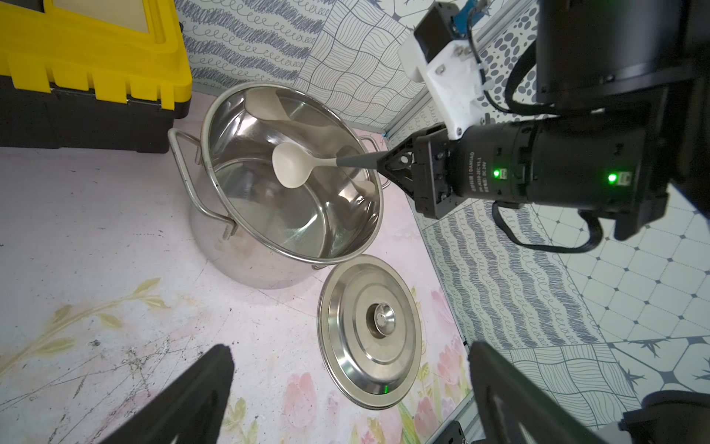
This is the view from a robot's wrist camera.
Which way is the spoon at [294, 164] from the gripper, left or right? left
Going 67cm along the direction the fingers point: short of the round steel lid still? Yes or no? no
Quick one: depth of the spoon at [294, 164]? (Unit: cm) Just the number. 43.6
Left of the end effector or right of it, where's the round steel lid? right
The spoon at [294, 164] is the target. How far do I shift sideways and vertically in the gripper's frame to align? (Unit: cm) 9.7 left, then 3.2 down
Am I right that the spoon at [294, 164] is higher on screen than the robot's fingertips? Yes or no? yes
